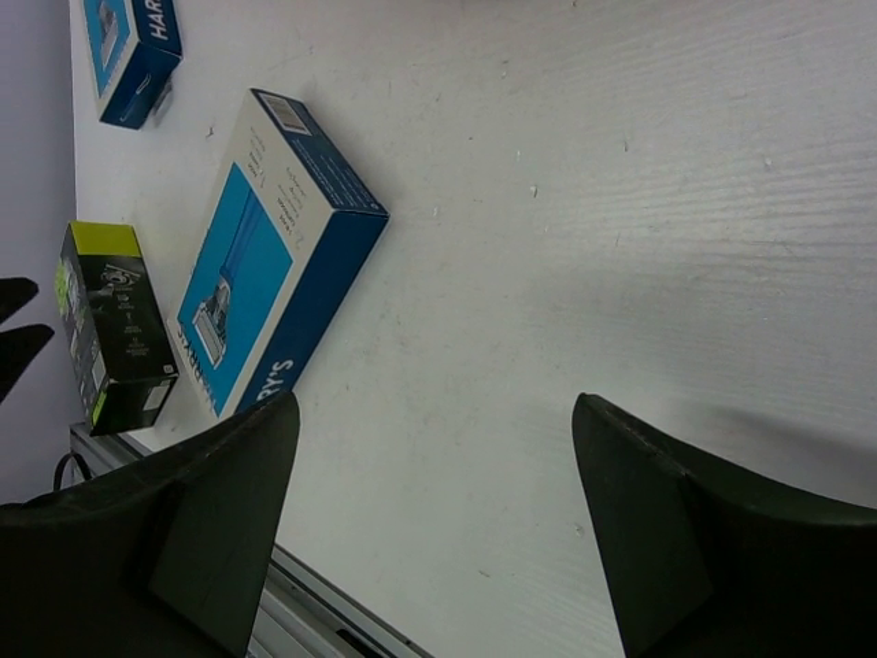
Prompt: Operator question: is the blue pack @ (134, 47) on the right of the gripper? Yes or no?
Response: no

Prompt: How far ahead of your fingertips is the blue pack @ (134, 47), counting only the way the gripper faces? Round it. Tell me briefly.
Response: Around 14 inches forward.

